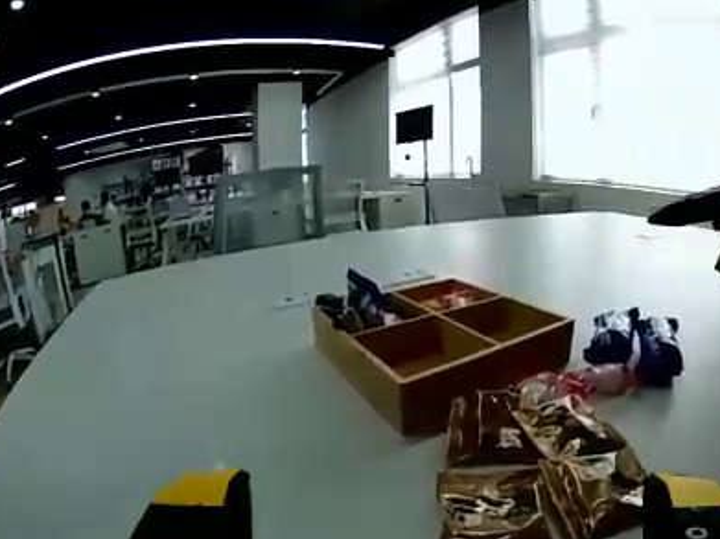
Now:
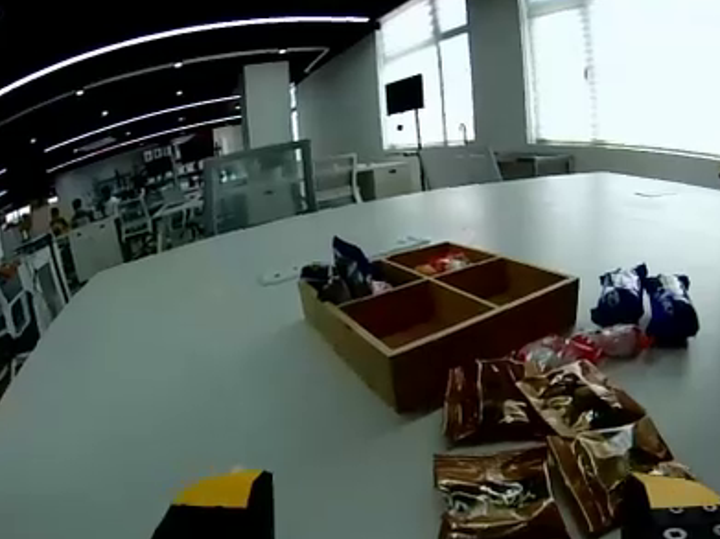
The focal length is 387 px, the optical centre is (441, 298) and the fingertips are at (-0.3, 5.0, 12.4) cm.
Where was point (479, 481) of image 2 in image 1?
[476, 496]
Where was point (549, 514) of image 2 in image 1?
[538, 525]
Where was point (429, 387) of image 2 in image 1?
[434, 413]
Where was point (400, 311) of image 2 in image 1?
[409, 343]
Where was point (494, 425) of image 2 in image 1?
[491, 449]
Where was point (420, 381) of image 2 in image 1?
[426, 408]
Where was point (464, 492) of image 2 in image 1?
[464, 504]
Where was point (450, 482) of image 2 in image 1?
[451, 496]
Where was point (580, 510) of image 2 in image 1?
[566, 524]
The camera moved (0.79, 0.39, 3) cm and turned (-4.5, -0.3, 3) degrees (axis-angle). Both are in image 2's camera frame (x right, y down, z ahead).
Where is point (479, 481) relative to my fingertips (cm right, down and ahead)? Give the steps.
In image 1: (476, 496)
Lens distortion: too large to triangulate
Depth by eye ~ 18.3 cm
Right of the camera ~ 2.0 cm
Down from the camera ~ 9.5 cm
Offset = (right, down, depth) - fingertips = (2.0, 9.5, 18.3) - (-0.3, 5.0, 12.4) = (2.3, 4.5, 5.9) cm
If I closed now, would that point be between the fingertips? no
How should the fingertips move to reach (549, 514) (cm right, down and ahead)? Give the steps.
In image 1: (538, 525)
Lens distortion: too large to triangulate
Depth by eye ~ 15.7 cm
Right of the camera ~ 5.1 cm
Down from the camera ~ 10.2 cm
Offset = (right, down, depth) - fingertips = (5.1, 10.2, 15.7) - (-0.3, 5.0, 12.4) = (5.4, 5.2, 3.3) cm
If I closed now, would that point be between the fingertips? no
